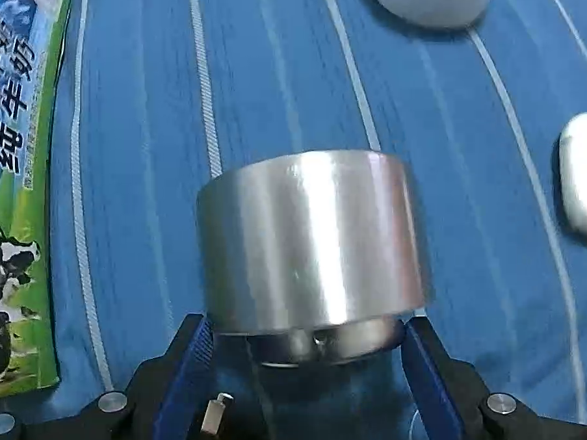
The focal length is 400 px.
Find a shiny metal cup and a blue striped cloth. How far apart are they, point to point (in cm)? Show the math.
Shiny metal cup: pixel (314, 240), depth ≈ 9.7 cm
Blue striped cloth: pixel (227, 32), depth ≈ 17.7 cm
Gap across the image ≈ 10.4 cm
Depth gap = 17.7 - 9.7 = 8.0 cm
Straight-line distance = sqrt(gap across the image^2 + depth gap^2) = sqrt(10.4^2 + 8.0^2) = 13.1 cm
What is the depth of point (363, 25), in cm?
17.5
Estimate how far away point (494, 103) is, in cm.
16.5
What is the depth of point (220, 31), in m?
0.177
